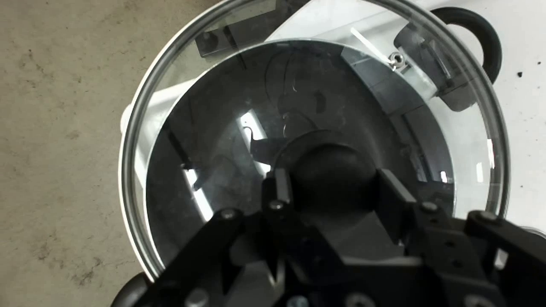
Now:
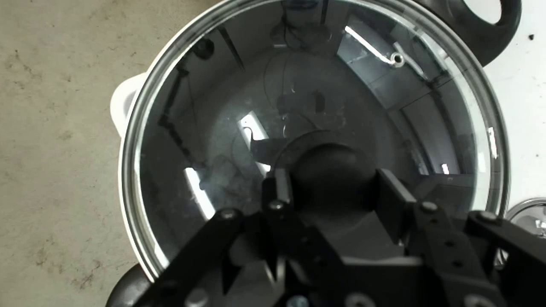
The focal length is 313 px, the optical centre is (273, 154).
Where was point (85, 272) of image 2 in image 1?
[86, 268]
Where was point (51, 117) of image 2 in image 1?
[60, 116]
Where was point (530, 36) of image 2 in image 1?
[519, 74]
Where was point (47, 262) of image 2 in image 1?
[49, 257]
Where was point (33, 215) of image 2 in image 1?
[38, 211]
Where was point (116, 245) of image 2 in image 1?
[116, 244]
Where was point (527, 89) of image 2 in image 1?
[514, 123]
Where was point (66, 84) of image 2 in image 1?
[76, 84]
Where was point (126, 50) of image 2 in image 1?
[136, 55]
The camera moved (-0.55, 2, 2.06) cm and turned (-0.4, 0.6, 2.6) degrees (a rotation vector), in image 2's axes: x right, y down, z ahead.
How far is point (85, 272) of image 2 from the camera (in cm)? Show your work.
Match in image 1: (86, 268)
Lens distortion: small
With the camera's turn undone = (86, 268) rotated by (0.4, -0.6, -2.6) degrees = (87, 275)
Shift in y = 275 - 272 = 3 px, too small to triangulate
Depth by eye ~ 110.2 cm
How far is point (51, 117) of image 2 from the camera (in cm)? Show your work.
Match in image 1: (60, 116)
Lens distortion: small
With the camera's turn undone = (60, 116) rotated by (0.4, -0.6, -2.6) degrees = (53, 123)
Shift in y = 123 - 117 = 6 px, too small to triangulate
Depth by eye ~ 105.1 cm
